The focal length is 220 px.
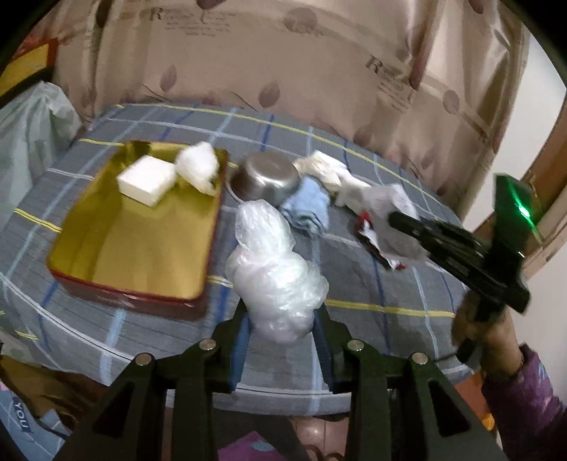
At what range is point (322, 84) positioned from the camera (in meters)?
0.439

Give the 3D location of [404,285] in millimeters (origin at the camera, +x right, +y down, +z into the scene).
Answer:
(211, 70, 321)

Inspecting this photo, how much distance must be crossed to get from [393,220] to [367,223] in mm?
122

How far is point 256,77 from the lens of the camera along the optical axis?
43.3 cm

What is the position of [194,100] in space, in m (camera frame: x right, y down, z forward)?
(-0.239, -0.399, 0.476)

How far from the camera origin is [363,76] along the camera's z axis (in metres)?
0.400

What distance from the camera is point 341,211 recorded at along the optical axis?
0.380 m

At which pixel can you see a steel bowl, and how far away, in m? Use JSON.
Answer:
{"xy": [269, 179], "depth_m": 0.307}

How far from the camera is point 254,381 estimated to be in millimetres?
180

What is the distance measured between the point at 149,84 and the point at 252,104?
0.324 meters

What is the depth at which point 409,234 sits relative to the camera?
0.197m

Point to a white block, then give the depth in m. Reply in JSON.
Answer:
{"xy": [147, 180], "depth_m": 0.246}

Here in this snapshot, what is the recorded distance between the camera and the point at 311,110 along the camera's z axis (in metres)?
0.503

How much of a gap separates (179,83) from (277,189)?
46.7 centimetres

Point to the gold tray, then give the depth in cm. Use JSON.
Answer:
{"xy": [106, 255], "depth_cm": 19.8}

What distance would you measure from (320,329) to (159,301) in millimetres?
135

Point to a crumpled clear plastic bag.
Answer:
[273,266]

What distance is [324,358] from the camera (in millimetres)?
78

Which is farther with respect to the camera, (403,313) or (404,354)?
(403,313)

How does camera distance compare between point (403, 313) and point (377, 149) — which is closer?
point (403, 313)

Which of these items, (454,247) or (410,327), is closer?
(454,247)

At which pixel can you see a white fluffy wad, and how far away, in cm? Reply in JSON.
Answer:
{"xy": [198, 167], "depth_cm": 25.8}
